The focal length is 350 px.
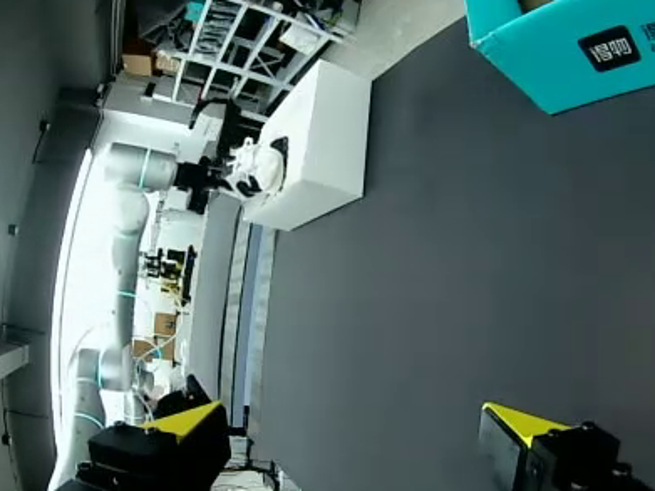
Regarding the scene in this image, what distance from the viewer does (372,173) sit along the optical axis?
692 millimetres

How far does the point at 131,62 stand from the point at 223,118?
1.96 meters

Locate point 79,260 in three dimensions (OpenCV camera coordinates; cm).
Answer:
(-324.8, 10.2, 377.1)

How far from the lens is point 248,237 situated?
1.47 m

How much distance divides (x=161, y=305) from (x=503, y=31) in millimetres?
4503

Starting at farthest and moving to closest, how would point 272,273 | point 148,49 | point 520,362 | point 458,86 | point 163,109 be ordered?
point 163,109 → point 148,49 → point 272,273 → point 458,86 → point 520,362

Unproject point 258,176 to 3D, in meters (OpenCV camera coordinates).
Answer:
(-0.145, -0.146, 0.726)

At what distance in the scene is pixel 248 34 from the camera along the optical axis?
3768 millimetres

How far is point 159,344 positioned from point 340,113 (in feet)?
13.84

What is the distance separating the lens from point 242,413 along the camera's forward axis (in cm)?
127.4

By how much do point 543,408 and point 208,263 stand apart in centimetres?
218.9

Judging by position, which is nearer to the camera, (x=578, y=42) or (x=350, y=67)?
(x=578, y=42)

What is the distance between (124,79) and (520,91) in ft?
17.86

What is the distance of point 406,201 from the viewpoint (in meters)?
0.58

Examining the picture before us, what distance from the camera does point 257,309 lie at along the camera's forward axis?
1.18 m

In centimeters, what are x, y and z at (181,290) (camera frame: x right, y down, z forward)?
(-165.0, 47.7, 371.2)

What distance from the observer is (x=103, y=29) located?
3.16 m

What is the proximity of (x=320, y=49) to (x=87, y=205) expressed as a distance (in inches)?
137.56

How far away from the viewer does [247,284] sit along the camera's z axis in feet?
4.52

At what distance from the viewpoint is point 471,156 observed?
471 mm

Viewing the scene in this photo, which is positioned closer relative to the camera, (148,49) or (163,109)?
(148,49)

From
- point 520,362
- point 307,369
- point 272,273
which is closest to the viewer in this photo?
point 520,362

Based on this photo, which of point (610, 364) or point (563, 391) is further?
point (563, 391)
